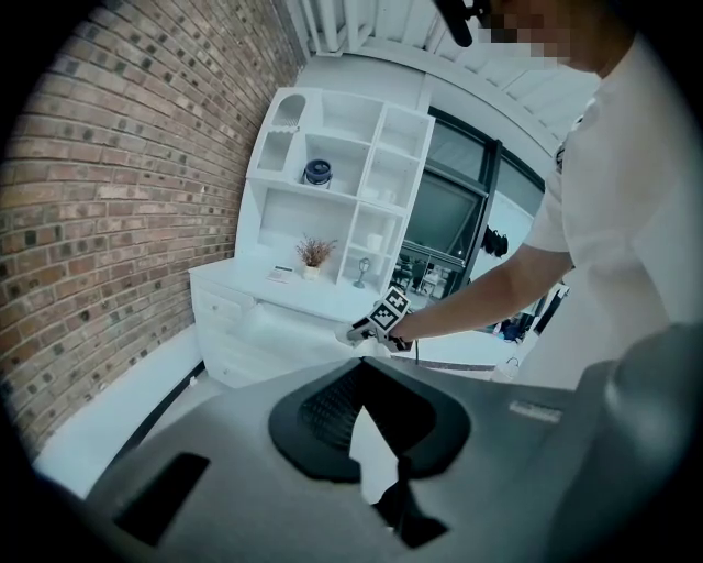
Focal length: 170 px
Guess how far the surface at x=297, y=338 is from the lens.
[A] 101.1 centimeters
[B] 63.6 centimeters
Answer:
[B] 63.6 centimeters
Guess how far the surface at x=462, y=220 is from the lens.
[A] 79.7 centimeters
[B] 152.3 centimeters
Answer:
[B] 152.3 centimeters
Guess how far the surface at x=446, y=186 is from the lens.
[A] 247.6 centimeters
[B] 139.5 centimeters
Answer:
[B] 139.5 centimeters
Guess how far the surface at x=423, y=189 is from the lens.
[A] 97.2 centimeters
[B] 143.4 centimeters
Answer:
[B] 143.4 centimeters
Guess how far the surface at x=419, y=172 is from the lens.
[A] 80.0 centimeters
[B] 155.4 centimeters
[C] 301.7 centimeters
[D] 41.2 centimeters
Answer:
[A] 80.0 centimeters
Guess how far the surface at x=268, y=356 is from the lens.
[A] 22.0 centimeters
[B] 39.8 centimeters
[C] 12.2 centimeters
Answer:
[B] 39.8 centimeters
